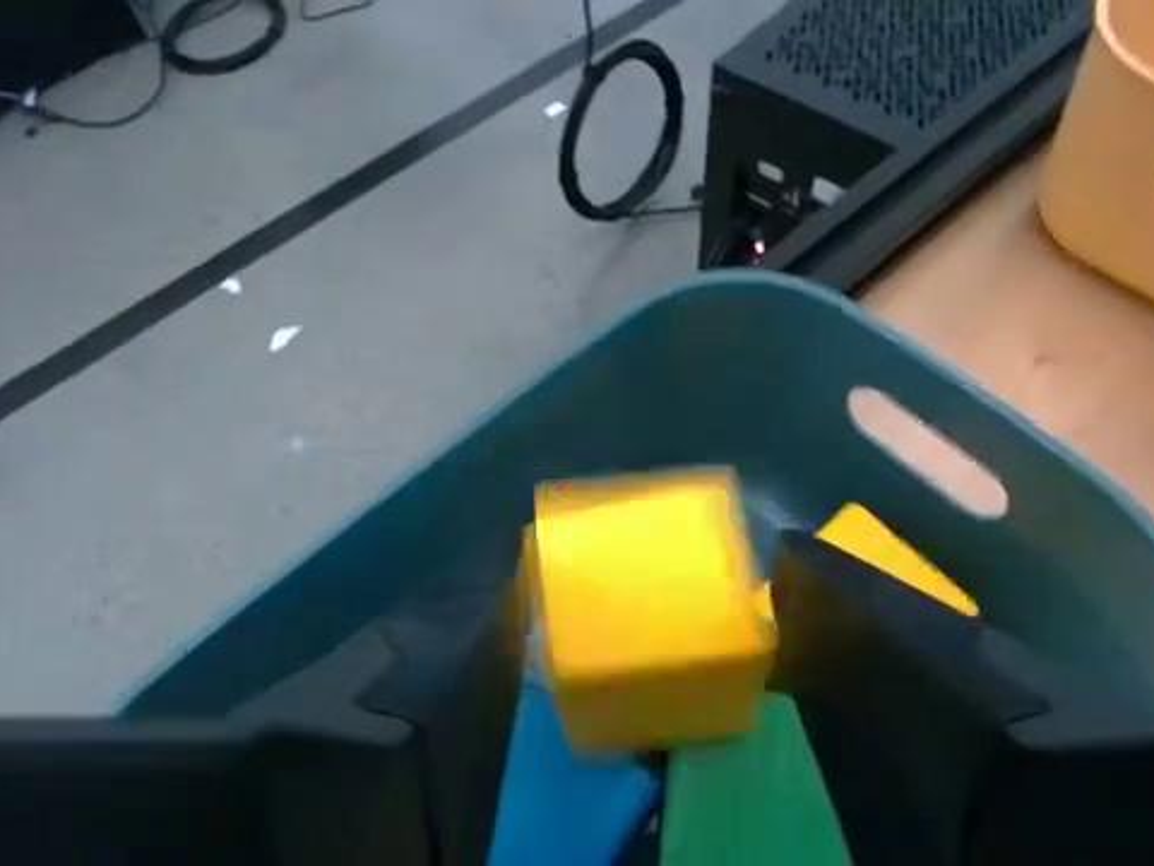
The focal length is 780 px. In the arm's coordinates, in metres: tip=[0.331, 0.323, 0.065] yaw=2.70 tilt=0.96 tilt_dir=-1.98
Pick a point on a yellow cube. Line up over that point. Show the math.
Yellow cube: at (659, 638)
Spot straight below the gripper: (650, 576)
Offset right in the image ≈ 0.001 m
Offset up in the image ≈ -0.013 m
Image right, in the arm's axes = (cos(yaw), sin(yaw)) = (cos(2.70), sin(2.70)) = (-0.904, 0.427)
Image up, in the arm's axes = (-sin(yaw), cos(yaw)) = (-0.427, -0.904)
Move = offset right × image right + offset up × image up = 0.001 × (-0.904, 0.427) + (-0.013) × (-0.427, -0.904) = (0.005, 0.012) m
New position = tip + move = (0.331, 0.323) + (0.005, 0.012) = (0.336, 0.335) m
Distance to move = √(0.005² + 0.012²) = 0.013 m
Lined up to begin with (within 0.02 m)? 0.013 < 0.02, so yes
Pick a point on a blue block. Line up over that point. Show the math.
Blue block: at (575, 802)
Spot straight below the gripper: (650, 576)
Offset right in the image ≈ -0.012 m
Offset up in the image ≈ -0.024 m
Image right, in the arm's axes = (cos(yaw), sin(yaw)) = (cos(2.70), sin(2.70)) = (-0.904, 0.427)
Image up, in the arm's axes = (-sin(yaw), cos(yaw)) = (-0.427, -0.904)
Move = offset right × image right + offset up × image up = -0.012 × (-0.904, 0.427) + (-0.024) × (-0.427, -0.904) = (0.021, 0.017) m
New position = tip + move = (0.331, 0.323) + (0.021, 0.017) = (0.352, 0.340) m
Distance to move = √(0.021² + 0.017²) = 0.027 m
Lined up to begin with (within 0.02 m)? 0.027 ≥ 0.02, so no
